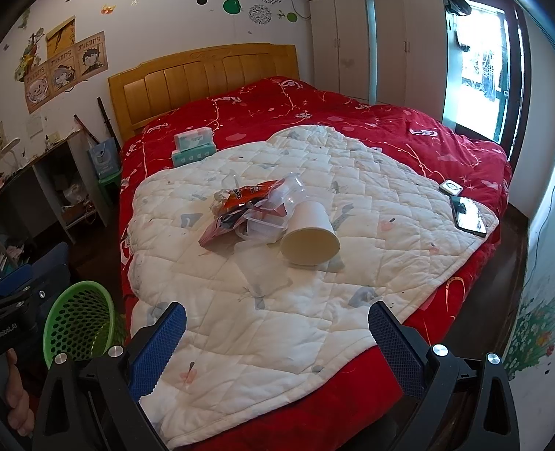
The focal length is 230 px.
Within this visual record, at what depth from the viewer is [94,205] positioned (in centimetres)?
124.8

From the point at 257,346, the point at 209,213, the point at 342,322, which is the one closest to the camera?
the point at 257,346

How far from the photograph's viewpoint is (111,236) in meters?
1.284

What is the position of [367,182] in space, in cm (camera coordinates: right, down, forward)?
(21.7, -10.7, 51.1)

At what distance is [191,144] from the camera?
0.684 meters

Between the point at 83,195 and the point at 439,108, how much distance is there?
283.7 centimetres

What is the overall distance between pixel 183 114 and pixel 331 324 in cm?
161.4

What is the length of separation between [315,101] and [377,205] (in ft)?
4.422

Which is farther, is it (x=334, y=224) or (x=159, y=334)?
(x=334, y=224)

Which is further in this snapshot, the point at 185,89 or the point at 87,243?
the point at 185,89

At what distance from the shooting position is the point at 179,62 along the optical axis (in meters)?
1.370

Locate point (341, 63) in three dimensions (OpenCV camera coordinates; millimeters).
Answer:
(635, -1639, 1776)

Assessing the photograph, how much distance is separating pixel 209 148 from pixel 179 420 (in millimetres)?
743

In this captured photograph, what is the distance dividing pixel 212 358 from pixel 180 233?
227mm

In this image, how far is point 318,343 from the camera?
213 millimetres

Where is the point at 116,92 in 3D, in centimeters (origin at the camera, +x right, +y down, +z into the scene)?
(-125.2, -108.0, 120.9)

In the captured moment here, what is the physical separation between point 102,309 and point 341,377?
2.053 feet

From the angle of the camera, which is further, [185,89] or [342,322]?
[185,89]

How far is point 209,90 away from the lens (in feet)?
5.331

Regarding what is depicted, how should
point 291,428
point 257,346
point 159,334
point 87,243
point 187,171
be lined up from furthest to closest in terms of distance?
point 87,243
point 187,171
point 257,346
point 291,428
point 159,334

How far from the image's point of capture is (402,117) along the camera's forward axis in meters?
1.076

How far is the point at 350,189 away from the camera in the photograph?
47.6cm

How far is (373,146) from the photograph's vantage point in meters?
0.730
